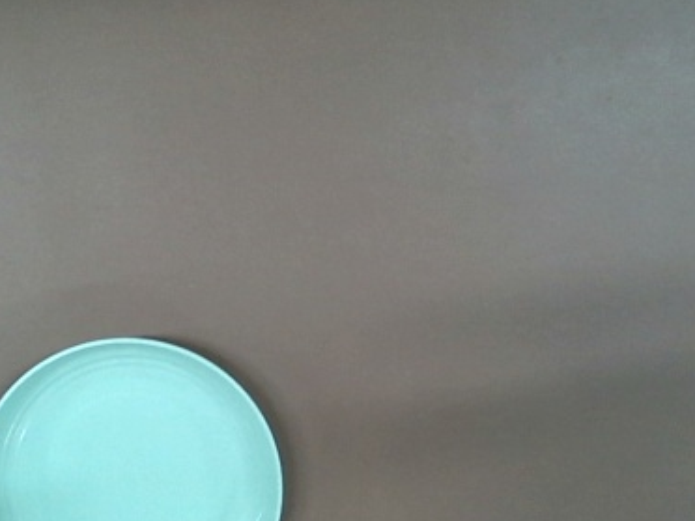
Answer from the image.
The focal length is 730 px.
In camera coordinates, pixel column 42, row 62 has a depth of 45 centimetres.
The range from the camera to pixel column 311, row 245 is 48 centimetres.
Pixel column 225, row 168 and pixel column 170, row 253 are 7 centimetres apart.
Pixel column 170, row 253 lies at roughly 47 centimetres from the camera.
